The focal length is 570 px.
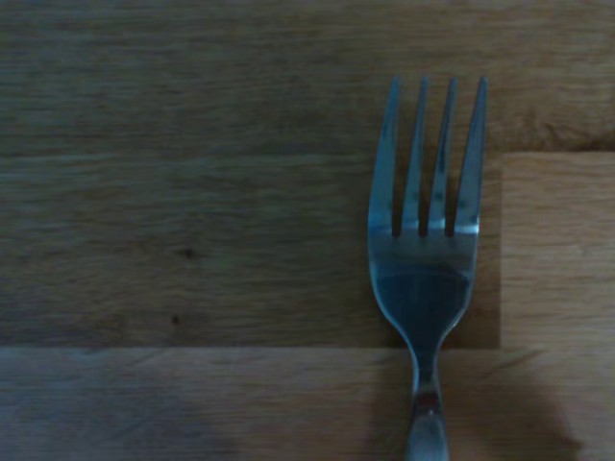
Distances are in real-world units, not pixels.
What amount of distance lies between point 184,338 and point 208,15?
0.086 m

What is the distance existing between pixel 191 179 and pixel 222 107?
0.068 ft

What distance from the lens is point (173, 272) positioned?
0.155 m

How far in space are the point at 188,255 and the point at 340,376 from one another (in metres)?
0.052

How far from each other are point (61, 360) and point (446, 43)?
0.132m

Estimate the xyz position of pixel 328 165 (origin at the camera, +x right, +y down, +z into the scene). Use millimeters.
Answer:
(3, -18, 153)

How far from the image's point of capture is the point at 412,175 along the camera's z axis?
0.149 meters

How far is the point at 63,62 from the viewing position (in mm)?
153

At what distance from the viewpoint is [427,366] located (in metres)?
0.145

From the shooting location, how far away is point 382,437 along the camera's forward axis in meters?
0.155

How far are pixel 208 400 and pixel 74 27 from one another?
0.105 m

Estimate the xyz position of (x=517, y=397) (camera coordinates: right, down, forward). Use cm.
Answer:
(5.3, 4.3, 15.3)

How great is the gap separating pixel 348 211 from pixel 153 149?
0.054 m

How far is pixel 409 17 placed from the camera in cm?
15.1

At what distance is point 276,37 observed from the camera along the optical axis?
152mm

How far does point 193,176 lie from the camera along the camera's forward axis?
0.504ft

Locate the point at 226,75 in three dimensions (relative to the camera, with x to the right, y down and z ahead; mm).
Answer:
(-24, -42, 153)

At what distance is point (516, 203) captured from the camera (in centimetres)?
15.2
